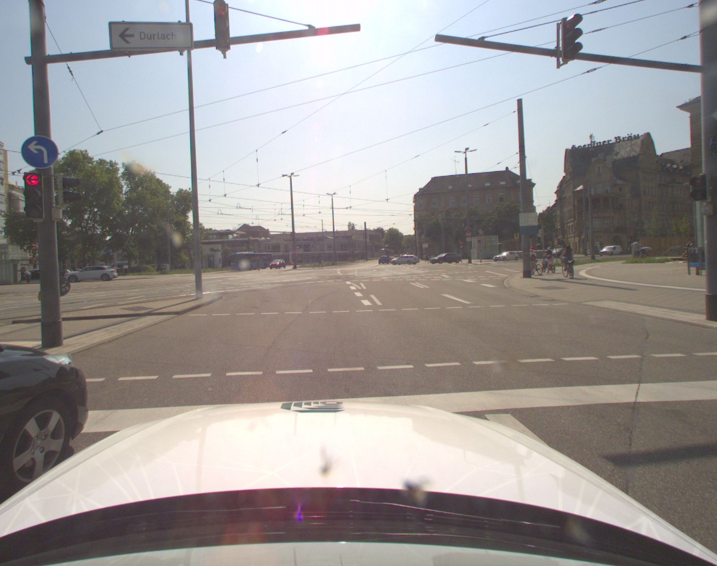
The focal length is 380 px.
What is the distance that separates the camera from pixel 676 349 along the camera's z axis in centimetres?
680

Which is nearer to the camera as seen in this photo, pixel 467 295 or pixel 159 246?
pixel 467 295

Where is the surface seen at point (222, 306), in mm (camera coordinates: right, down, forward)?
(-4624, 791, 12302)

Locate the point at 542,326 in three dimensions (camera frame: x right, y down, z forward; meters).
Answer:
(3.82, 0.89, 8.77)

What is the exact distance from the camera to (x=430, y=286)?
765 inches

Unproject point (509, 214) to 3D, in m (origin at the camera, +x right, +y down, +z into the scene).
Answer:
(28.91, -13.45, 78.71)

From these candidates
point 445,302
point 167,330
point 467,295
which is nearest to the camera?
point 167,330

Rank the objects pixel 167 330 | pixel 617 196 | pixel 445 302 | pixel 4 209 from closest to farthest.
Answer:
pixel 167 330
pixel 445 302
pixel 4 209
pixel 617 196

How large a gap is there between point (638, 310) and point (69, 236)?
6601cm

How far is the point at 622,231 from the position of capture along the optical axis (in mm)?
86024

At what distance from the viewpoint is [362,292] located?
17.0m

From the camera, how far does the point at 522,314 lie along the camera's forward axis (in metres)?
10.6

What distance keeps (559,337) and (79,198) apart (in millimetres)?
9355

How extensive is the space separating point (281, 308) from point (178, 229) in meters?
65.3

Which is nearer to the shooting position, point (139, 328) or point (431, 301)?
point (139, 328)

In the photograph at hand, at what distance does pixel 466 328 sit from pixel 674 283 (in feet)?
40.0

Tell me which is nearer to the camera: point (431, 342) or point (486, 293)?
point (431, 342)

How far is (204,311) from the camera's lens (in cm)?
1119

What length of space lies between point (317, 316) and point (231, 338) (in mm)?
3283

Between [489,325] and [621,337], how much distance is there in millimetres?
2246

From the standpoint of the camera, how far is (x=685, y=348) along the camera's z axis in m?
6.81

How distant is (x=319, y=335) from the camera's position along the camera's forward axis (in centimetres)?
765

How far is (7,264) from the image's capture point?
34.9 m
